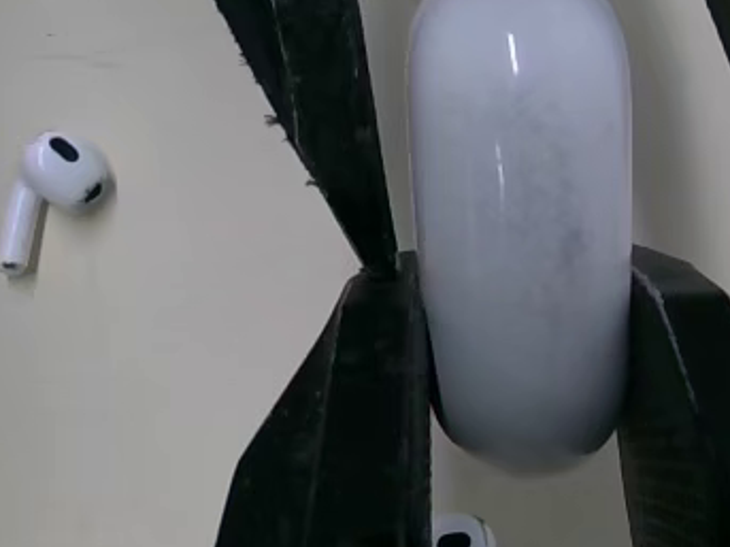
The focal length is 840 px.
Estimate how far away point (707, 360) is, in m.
0.069
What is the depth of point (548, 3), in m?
0.079
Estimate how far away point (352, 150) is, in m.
0.082
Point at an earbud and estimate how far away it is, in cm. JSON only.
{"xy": [67, 175], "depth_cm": 16.7}
